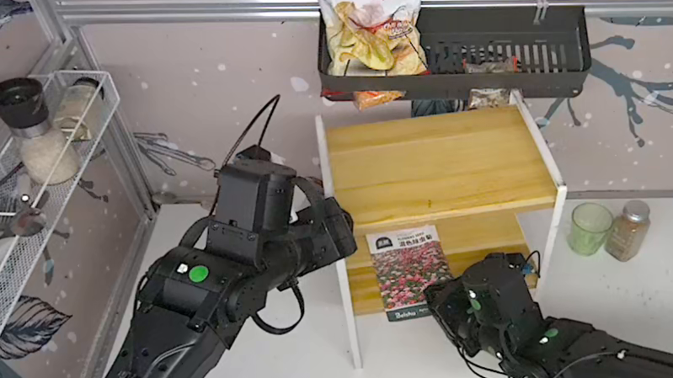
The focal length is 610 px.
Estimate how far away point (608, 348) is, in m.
0.618
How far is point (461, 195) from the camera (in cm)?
77.0
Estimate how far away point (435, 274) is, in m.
0.908
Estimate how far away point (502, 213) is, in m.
0.759
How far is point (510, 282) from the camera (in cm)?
67.2
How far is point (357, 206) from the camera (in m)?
0.763
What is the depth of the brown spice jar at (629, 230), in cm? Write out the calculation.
Opposite edges: (615, 258), (643, 201)
Real size ≈ 11.4 cm
Size in the image = √((643 − 615)² + (258 − 201)²) = 64 px
Depth = focal length × real size / size in the image = 610 × 11.4 / 64 = 108.7 cm
